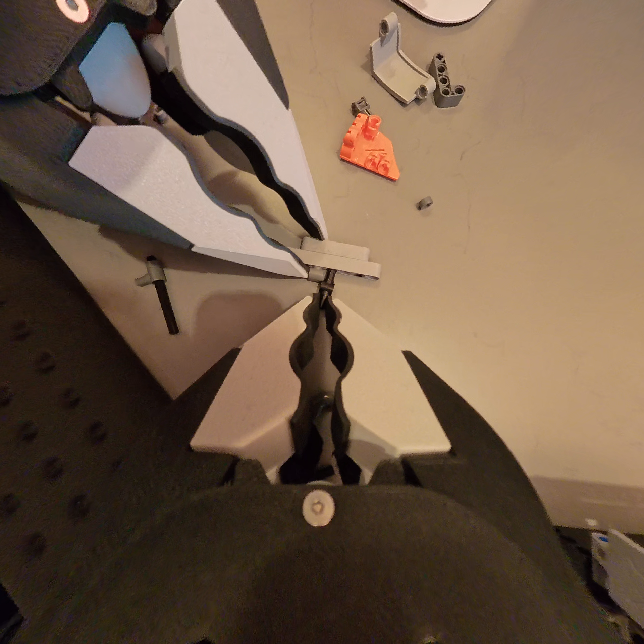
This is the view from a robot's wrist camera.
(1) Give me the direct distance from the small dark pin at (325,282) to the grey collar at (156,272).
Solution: Around 10 centimetres
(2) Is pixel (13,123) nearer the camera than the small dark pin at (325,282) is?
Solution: Yes
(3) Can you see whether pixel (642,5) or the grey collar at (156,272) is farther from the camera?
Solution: Pixel (642,5)
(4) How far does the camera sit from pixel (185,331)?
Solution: Around 15 centimetres
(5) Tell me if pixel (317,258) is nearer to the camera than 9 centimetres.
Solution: No
